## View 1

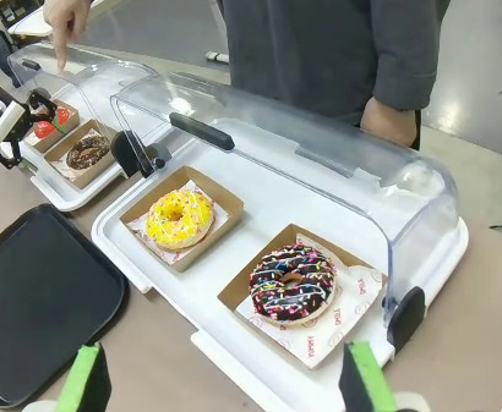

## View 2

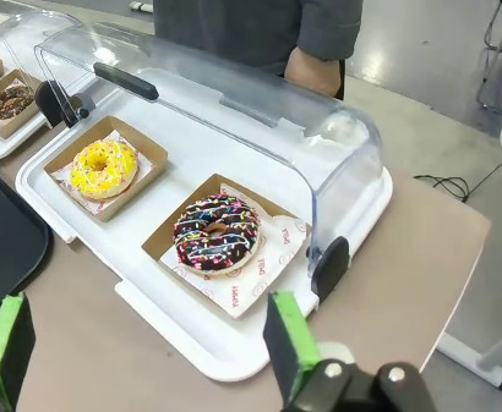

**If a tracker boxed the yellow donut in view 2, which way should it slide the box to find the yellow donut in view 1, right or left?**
Right.

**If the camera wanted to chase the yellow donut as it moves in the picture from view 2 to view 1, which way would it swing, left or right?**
Right.

